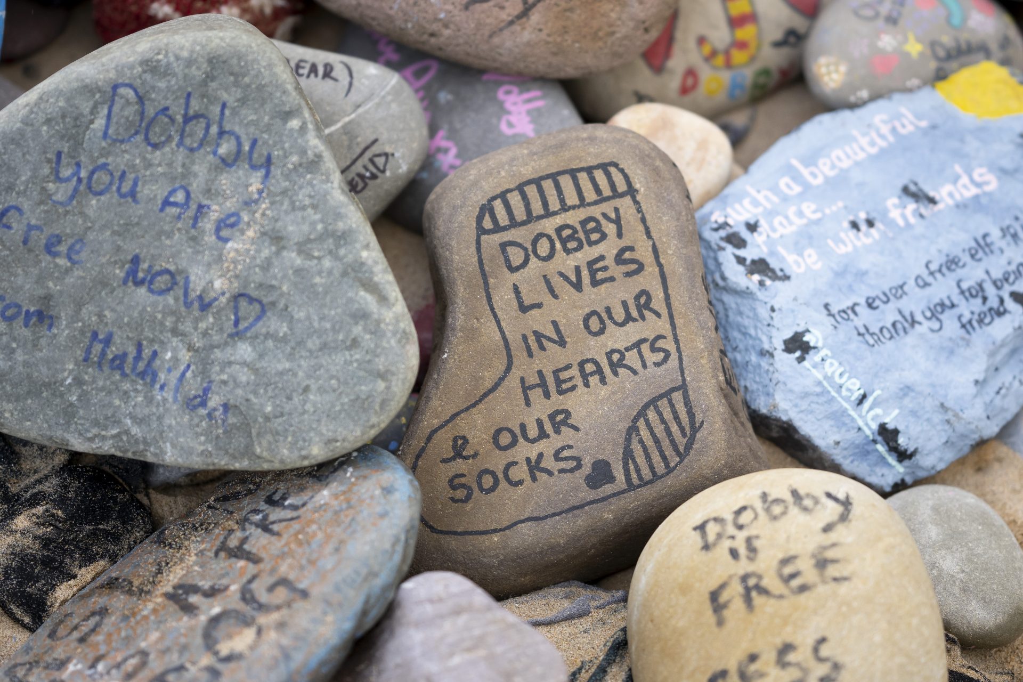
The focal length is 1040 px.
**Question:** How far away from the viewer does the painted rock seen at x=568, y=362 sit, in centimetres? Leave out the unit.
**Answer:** 28.6

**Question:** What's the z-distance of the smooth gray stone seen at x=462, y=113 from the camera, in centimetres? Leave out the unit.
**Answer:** 34.6

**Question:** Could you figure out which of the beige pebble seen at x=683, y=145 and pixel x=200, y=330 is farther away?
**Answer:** beige pebble seen at x=683, y=145

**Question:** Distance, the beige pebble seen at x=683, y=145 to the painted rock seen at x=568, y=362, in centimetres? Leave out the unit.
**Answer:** 10.4

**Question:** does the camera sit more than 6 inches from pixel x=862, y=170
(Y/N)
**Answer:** Y

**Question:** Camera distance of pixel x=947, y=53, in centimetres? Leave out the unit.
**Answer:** 36.0

